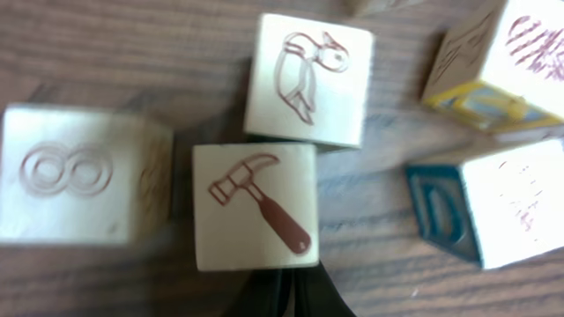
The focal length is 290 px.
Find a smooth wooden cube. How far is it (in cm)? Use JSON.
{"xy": [86, 158], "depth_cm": 6.6}
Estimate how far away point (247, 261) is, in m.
0.066
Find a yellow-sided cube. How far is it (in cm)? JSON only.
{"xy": [496, 82], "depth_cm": 7.7}
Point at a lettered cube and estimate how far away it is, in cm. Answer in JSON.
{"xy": [312, 60], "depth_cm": 6.9}
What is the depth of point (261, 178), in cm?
6.7
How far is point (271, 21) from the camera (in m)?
0.070
